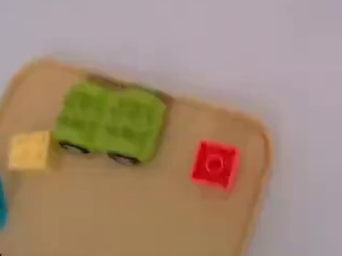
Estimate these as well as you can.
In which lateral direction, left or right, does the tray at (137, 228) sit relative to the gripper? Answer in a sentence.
For alignment with the tray at (137, 228), the direction of travel is left.
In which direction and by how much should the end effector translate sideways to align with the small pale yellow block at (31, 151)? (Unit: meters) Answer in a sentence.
Taken left-right from the claw, the small pale yellow block at (31, 151) is located 0.149 meters left.
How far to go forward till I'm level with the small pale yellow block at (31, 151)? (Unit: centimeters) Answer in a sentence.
The small pale yellow block at (31, 151) lies ahead of the gripper tips, along the gripper axis, by 24.0 centimeters.
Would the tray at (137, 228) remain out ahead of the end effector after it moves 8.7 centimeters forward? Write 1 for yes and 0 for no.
1
